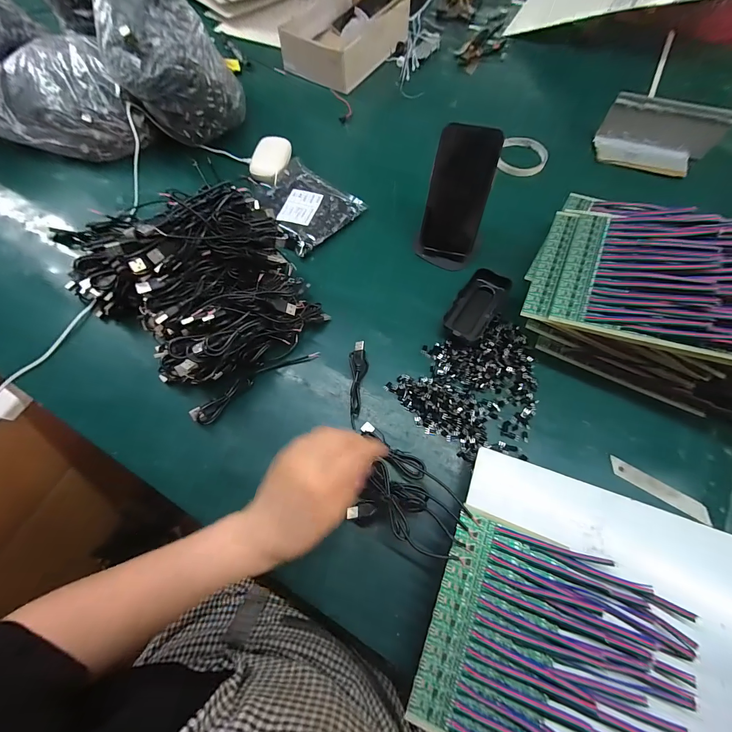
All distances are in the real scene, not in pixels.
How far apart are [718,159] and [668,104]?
0.147 meters

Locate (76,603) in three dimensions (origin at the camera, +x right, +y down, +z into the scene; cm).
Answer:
(-22.6, 18.6, 26.3)

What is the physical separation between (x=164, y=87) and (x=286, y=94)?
23.9 centimetres

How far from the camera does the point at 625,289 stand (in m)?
0.351

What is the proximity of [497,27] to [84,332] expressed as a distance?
3.189 feet

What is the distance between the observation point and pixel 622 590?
0.940 ft

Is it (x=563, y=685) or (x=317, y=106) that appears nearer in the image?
(x=563, y=685)

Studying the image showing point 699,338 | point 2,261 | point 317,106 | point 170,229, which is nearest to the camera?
point 699,338

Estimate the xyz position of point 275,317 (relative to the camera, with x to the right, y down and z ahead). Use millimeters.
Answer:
(-106, -57, 392)

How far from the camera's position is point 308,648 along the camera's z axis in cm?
33.7

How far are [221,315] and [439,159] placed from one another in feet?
1.071

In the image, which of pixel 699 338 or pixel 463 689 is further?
pixel 699 338

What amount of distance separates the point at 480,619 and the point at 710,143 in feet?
2.382

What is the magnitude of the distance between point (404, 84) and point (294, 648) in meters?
0.895

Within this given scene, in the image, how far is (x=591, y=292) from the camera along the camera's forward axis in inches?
14.15

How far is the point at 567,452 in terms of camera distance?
1.217 feet

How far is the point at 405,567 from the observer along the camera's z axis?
0.342 metres

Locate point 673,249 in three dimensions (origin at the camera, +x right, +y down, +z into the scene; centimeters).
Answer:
(31.9, -12.1, 34.9)

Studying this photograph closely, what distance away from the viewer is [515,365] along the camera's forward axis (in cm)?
41.1

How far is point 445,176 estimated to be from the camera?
1.408ft

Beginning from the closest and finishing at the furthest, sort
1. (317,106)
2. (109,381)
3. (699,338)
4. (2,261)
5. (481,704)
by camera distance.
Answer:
(481,704), (699,338), (109,381), (2,261), (317,106)

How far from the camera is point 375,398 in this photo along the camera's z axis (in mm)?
401

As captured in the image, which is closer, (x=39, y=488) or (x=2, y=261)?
(x=2, y=261)
